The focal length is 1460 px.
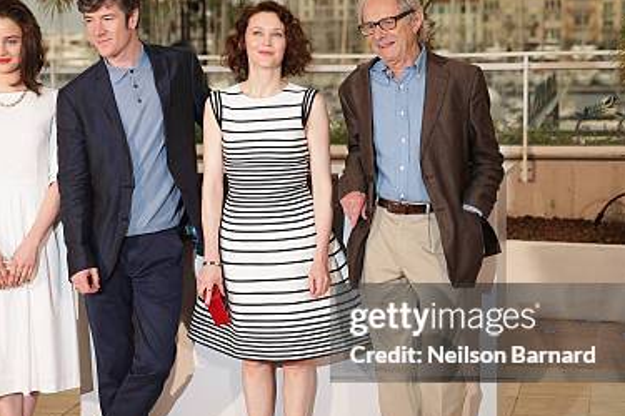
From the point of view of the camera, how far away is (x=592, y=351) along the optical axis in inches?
270

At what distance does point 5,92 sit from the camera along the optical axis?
445cm

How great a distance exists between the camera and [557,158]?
8.73 metres

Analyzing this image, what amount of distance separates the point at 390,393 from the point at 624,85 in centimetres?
474

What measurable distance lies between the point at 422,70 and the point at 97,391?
1563mm

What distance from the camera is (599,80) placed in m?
8.84

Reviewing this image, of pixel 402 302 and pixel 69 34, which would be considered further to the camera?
pixel 69 34

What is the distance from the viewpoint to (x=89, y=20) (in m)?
4.39

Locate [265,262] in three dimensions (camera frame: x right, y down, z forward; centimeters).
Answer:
(-14, 16, 431)

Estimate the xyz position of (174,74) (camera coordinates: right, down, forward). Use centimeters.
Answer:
(-42, -41, 446)

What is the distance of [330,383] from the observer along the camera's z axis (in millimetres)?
4688

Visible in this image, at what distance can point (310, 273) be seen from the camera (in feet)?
14.1

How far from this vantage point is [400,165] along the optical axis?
13.9 ft

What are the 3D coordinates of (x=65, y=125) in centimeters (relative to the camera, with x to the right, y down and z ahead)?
(-75, -25, 440)

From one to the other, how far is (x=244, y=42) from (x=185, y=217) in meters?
0.59

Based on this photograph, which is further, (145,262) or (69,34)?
(69,34)

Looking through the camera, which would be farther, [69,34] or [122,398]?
[69,34]

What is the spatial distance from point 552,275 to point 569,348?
0.67 m

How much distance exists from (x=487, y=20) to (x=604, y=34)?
887 mm

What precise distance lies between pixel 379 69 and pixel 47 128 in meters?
1.04

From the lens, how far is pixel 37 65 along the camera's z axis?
14.7 ft
